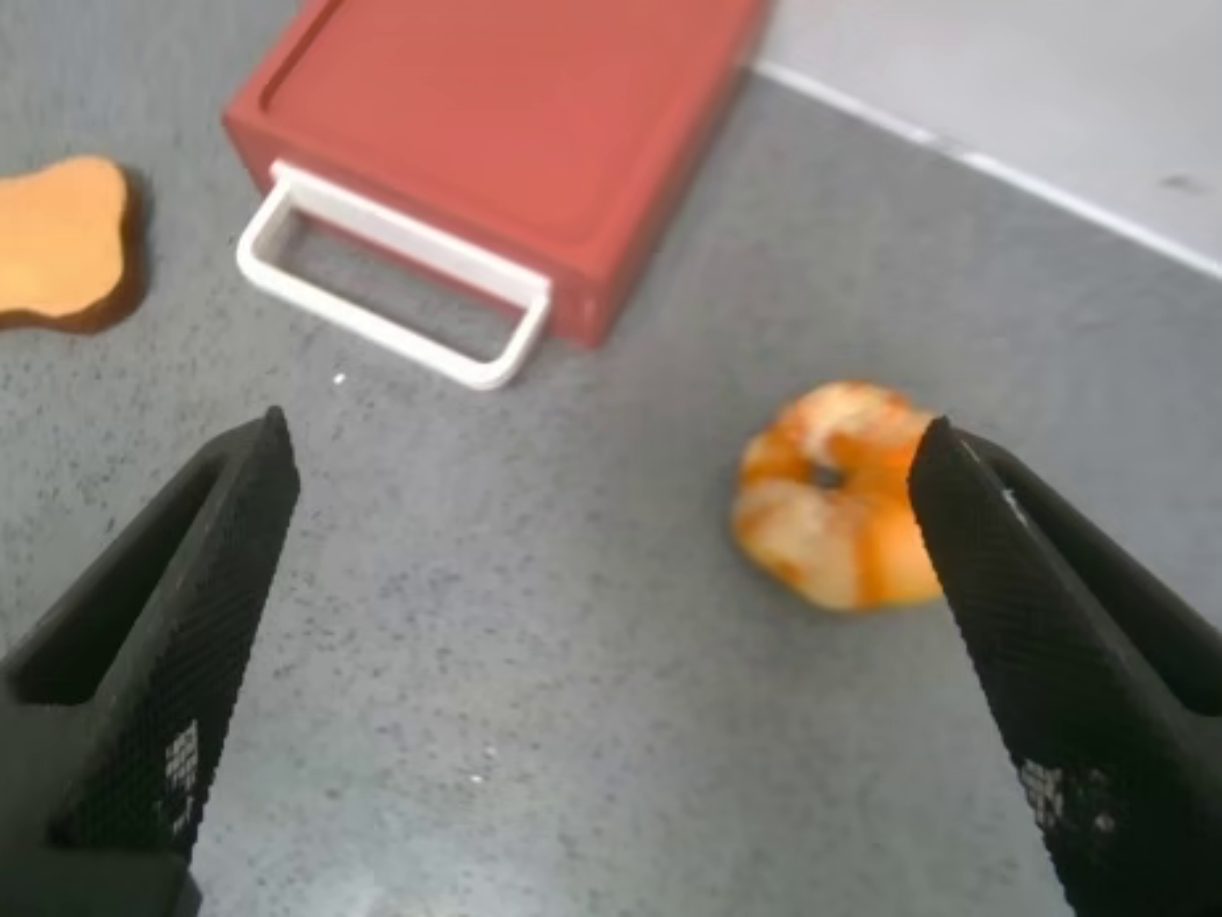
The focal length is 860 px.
Prompt: I'm curious how wide the white handle at [306, 193] is. No need to be exact. Don't use digits.
Response: Six centimetres.

Prompt: Longest side of the white handle at [306, 193] — how long? No need to be exact. Don't use digits.
Response: Fifteen centimetres.

